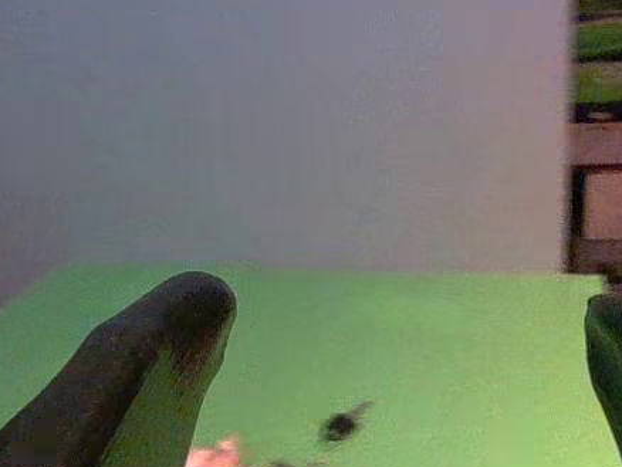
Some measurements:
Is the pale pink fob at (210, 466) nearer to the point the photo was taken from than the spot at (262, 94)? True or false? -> true
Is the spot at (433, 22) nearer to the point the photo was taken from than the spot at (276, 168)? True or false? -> true
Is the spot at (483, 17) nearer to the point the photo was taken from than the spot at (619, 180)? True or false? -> true
